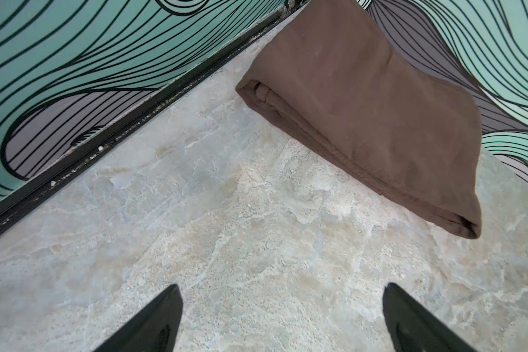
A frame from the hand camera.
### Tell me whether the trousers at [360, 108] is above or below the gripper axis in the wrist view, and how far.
28 millimeters up

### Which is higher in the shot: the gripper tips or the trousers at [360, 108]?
the trousers at [360, 108]

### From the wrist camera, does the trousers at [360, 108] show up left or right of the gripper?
right

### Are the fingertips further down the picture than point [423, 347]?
no

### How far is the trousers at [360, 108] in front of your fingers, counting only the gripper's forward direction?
241 millimeters

